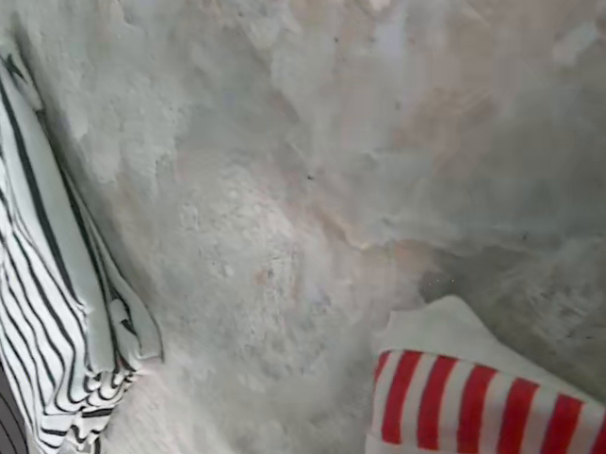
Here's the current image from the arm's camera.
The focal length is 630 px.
### Is the spot at pixel (542, 400) nearer the camera than the spot at pixel (298, 23), or is it the reverse?
the spot at pixel (542, 400)

### is the spot at pixel (73, 165) nearer to camera compared to the spot at pixel (582, 137)
no

### What's the distance from my viewpoint to the spot at pixel (313, 70)? (Unit: centimetres)
18.6 centimeters

### Say the depth of the spot at pixel (204, 384). (Unit: centimetres)
27.3 centimeters

### Between the spot at pixel (582, 137) and the spot at pixel (33, 393), how far is it? (Unit: centimetres)
35.6 centimeters

### distance from camera to the spot at pixel (33, 393)? (Unit: centimetres)
38.5 centimeters

